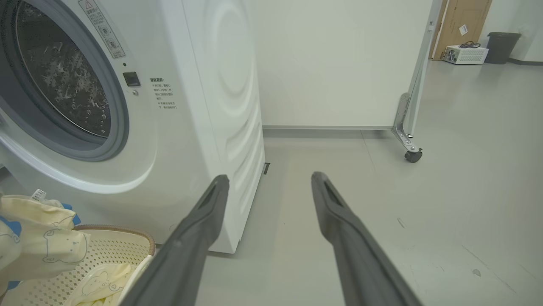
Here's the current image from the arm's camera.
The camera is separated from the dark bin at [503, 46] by 2.12m.
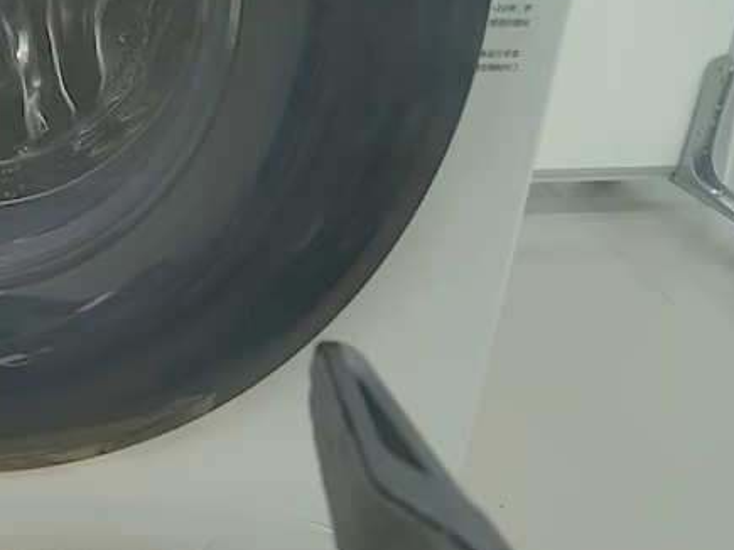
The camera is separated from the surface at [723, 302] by 1.12m.
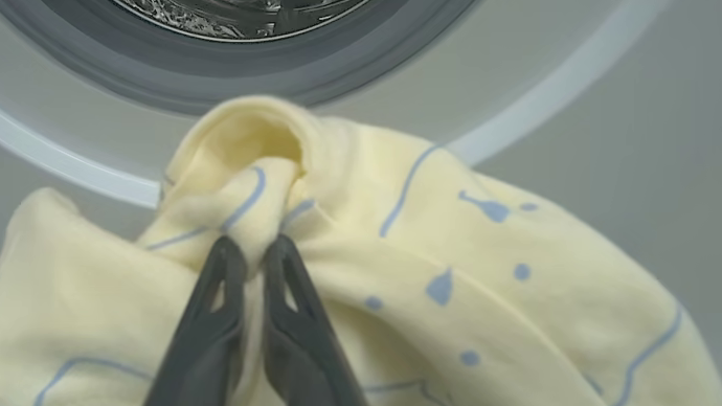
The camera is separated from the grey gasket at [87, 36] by 0.28m.
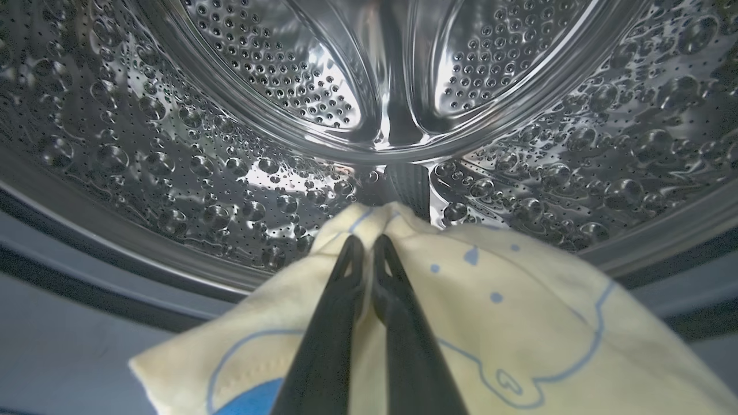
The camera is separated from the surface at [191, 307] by 0.15m.
